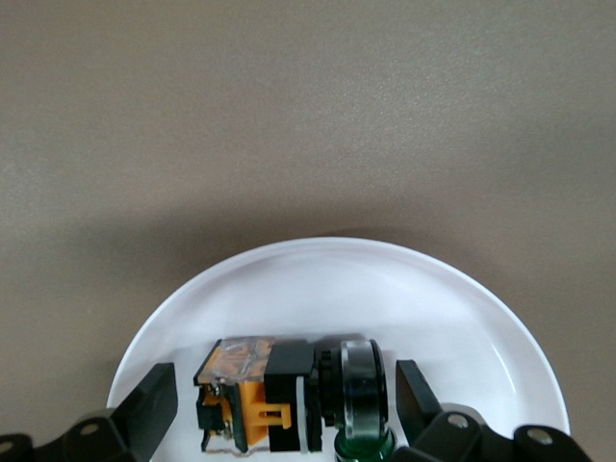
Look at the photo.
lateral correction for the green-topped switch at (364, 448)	Right.
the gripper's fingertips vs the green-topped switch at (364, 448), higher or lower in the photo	Higher.
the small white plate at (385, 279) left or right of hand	Right.
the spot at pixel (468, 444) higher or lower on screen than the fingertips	Lower.
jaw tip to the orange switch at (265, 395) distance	35 millimeters.
